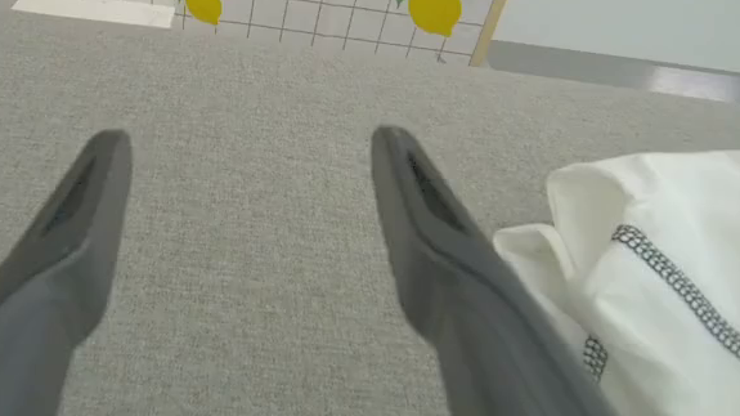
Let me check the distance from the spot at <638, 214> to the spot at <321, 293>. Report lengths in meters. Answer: 0.118 meters
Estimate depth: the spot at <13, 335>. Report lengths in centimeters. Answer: 6.9 centimeters
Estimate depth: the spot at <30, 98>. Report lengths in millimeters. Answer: 289 millimeters
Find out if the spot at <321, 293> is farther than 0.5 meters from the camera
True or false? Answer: False
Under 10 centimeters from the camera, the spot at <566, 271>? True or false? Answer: False
